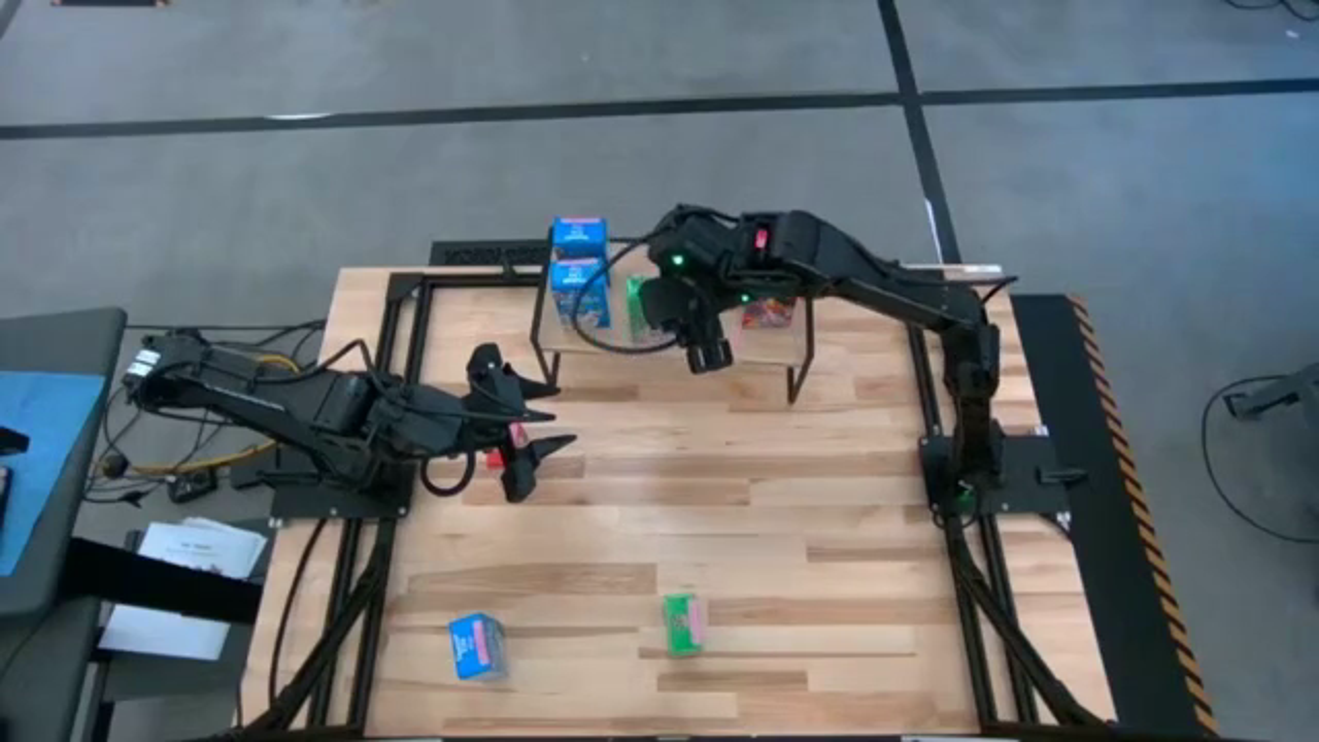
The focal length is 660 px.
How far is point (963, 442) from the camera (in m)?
0.88
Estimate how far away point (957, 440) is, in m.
0.91
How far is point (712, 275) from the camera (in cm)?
65.5
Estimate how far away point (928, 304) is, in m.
0.64
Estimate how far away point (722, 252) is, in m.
0.64
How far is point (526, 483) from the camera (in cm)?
70.4
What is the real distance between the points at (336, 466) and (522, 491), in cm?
32.6
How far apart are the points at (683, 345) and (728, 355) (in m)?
0.06
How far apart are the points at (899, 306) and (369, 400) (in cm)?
54.0
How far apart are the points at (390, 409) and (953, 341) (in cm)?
55.4
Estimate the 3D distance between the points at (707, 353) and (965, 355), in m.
0.27
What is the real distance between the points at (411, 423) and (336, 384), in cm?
11.1
